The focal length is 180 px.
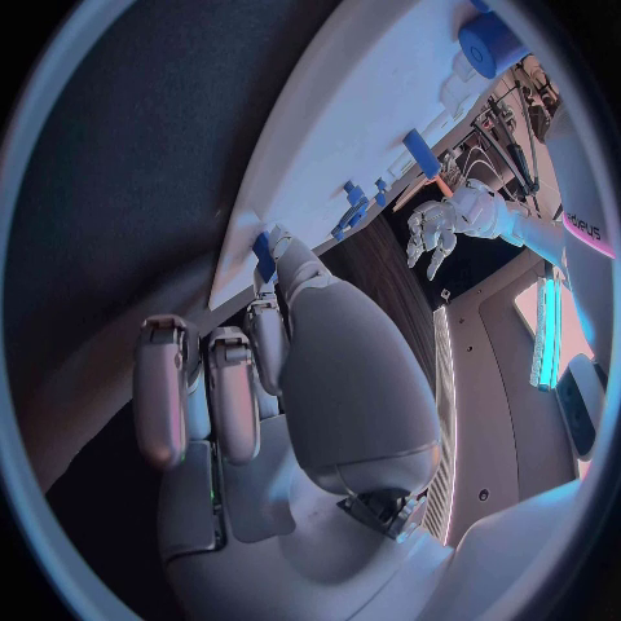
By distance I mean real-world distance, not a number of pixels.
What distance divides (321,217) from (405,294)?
2059 mm

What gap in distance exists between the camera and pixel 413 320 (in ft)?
5.84

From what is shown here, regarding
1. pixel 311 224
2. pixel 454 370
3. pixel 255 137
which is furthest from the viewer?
pixel 454 370

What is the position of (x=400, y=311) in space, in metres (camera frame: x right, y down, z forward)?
(0.953, 0.007, 1.597)

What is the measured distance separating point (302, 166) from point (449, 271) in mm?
3302

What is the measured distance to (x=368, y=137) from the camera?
7.7 cm

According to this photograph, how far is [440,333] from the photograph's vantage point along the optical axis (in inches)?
84.27

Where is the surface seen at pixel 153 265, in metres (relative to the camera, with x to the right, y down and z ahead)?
(-0.078, -0.018, 0.068)

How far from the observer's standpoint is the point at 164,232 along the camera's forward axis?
6.1cm

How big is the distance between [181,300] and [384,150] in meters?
0.18

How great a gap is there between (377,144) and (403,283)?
7.136ft

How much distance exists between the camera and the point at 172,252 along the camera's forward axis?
7.4cm

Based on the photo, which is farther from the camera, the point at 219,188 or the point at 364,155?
the point at 364,155

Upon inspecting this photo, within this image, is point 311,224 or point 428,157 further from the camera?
point 311,224

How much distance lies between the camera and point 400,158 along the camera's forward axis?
7.01 inches

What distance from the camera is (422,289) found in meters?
2.58

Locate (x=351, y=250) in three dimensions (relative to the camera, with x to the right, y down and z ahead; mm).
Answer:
(362, -377, 1313)

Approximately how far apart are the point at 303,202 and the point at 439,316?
3.23 m

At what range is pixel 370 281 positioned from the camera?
1361 millimetres

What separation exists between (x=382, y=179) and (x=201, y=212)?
263 mm

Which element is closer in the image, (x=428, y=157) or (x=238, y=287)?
(x=428, y=157)

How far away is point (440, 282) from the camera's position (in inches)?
95.26

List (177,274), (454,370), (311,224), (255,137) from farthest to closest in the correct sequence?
1. (454,370)
2. (311,224)
3. (177,274)
4. (255,137)
